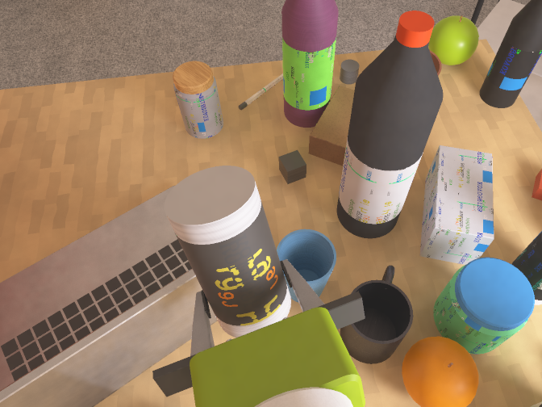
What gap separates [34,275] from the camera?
60.3 centimetres

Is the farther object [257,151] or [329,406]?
[257,151]

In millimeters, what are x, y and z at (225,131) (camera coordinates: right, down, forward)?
(-74, -118, 743)

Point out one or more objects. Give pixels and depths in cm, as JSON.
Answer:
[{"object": "cup", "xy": [309, 258], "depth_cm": 57.7}, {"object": "jar", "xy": [198, 99], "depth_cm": 65.9}, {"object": "block", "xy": [292, 166], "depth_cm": 65.9}]

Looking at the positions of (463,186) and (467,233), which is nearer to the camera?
(467,233)

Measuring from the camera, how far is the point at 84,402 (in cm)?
48.4

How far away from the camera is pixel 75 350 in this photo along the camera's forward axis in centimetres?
36.1

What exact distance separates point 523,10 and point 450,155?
0.802 feet

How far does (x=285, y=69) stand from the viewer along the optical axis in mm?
665

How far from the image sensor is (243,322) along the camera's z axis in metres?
0.300

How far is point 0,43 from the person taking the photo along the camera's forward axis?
73.86 inches

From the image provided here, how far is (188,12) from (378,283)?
176.8 cm

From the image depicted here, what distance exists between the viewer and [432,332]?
55.0 cm

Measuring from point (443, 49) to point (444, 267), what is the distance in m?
0.392

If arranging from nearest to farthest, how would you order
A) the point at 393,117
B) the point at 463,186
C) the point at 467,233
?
the point at 393,117
the point at 467,233
the point at 463,186

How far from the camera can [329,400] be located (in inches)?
8.19

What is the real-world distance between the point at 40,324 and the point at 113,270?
0.337 feet

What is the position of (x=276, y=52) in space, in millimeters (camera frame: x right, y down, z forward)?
(22, -596, 1789)
